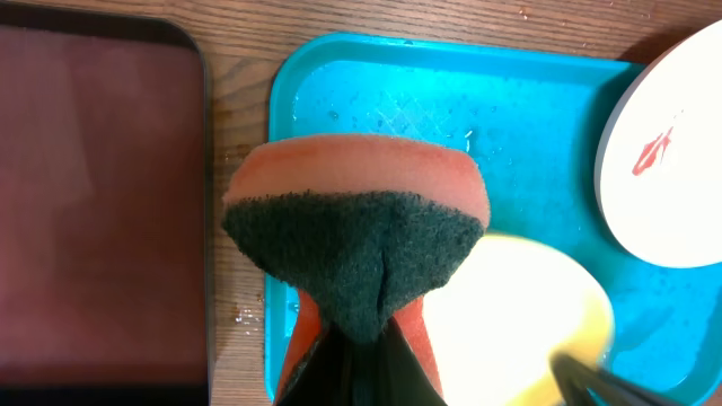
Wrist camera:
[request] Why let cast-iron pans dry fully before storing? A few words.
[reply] To stop them rusting
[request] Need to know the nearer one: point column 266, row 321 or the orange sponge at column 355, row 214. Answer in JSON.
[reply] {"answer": "orange sponge at column 355, row 214"}
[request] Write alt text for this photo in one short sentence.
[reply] A gripper squeezes an orange and dark green sponge above a wet blue tray with pale dishes.
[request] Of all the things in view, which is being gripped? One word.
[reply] Sponge
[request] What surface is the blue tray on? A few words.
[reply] A brown wooden surface
